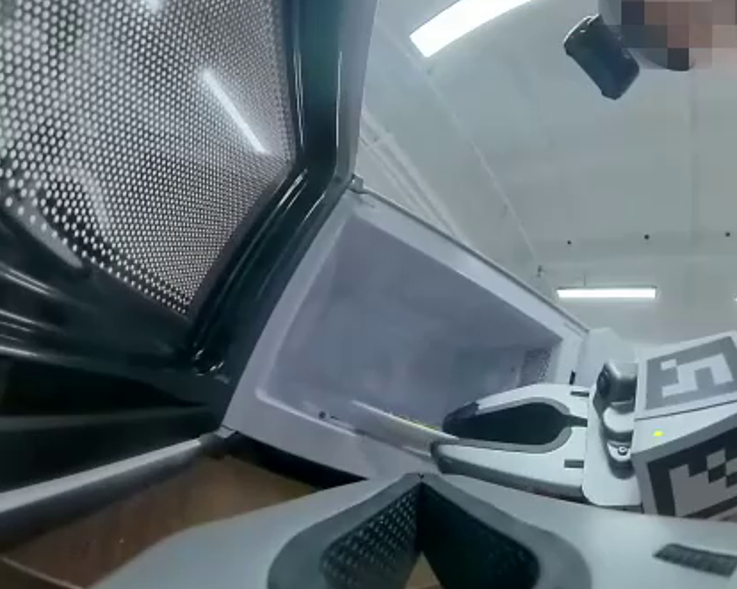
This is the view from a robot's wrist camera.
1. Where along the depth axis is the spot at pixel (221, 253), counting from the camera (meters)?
0.148 m
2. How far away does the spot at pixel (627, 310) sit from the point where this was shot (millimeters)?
2916 mm
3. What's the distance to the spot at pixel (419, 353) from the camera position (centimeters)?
48.4 cm
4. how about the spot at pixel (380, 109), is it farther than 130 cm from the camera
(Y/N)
Y
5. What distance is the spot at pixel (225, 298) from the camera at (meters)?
0.158 m
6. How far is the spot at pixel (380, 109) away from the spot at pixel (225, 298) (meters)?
2.977 m
